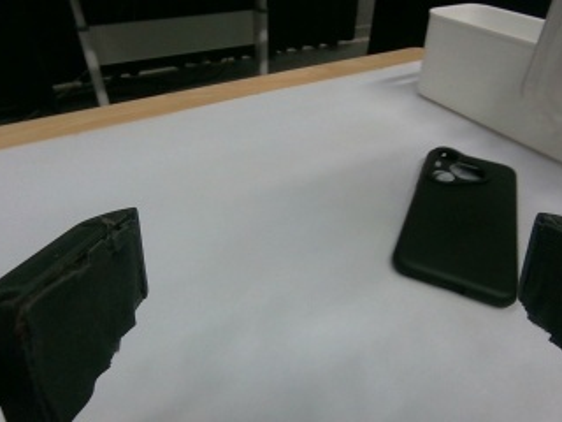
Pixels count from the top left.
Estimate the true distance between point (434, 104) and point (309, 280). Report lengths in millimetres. Best guess: 318 millimetres.
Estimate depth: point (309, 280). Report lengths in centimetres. 23.9 centimetres.
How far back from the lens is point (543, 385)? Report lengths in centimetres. That's 18.8 centimetres.
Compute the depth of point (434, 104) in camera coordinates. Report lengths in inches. The camera is 17.7 inches from point (434, 104).
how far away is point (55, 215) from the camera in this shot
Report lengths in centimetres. Roughly 28.2 centimetres.
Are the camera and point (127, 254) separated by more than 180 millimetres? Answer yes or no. No.
